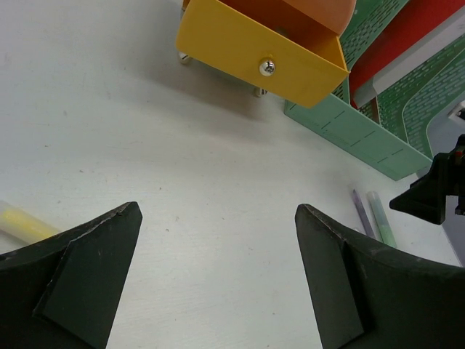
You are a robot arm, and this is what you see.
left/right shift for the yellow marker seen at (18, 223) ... left: 7.7 in
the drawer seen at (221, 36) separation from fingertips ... 10.1 in
